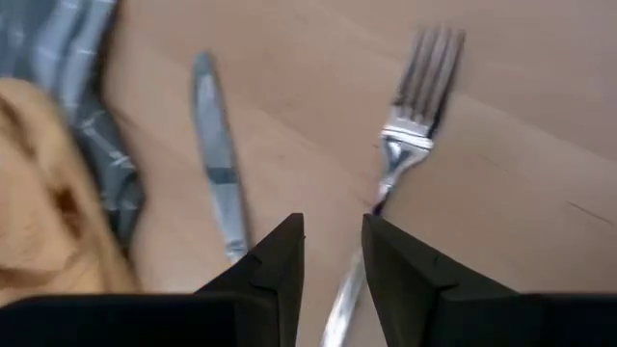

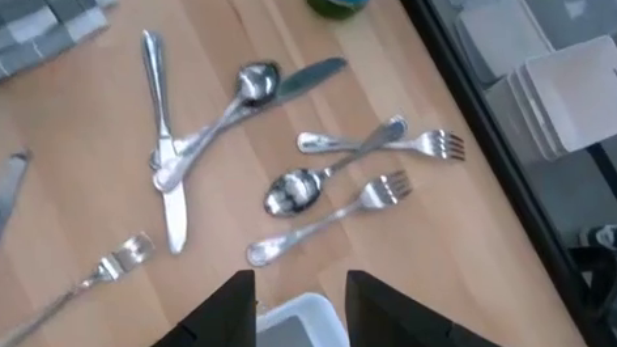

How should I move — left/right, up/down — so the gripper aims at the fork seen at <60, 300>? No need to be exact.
left by 18 cm, then down by 13 cm

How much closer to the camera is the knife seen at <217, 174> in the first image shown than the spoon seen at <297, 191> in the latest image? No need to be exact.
24 cm

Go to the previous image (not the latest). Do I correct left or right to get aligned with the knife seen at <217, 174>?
left

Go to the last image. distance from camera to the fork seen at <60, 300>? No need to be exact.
35 cm

